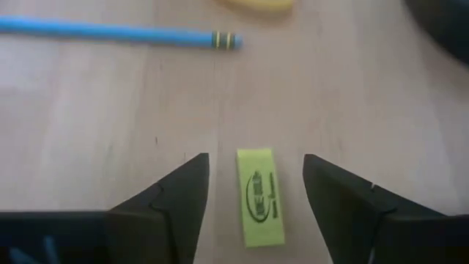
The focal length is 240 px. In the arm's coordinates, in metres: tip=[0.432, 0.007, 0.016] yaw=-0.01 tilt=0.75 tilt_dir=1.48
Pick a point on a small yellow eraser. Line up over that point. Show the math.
Small yellow eraser: at (260, 196)
Going straight down, the gripper lands at: (250, 179)
Error right in the image ≈ 0.005 m
Error up in the image ≈ -0.008 m
Image right, in the arm's axes = (cos(yaw), sin(yaw)) = (cos(-0.01), sin(-0.01)) = (1.000, -0.010)
Image up, in the arm's axes = (-sin(yaw), cos(yaw)) = (0.010, 1.000)
Move = error right × image right + error up × image up = 0.005 × (1.000, -0.010) + (-0.008) × (0.010, 1.000) = (0.005, -0.008) m
New position = tip + move = (0.432, 0.007) + (0.005, -0.008) = (0.437, -0.001) m
Distance to move = √(0.005² + (-0.008)²) = 0.009 m
Lined up already (within 0.02 m)? 0.009 < 0.02, so yes
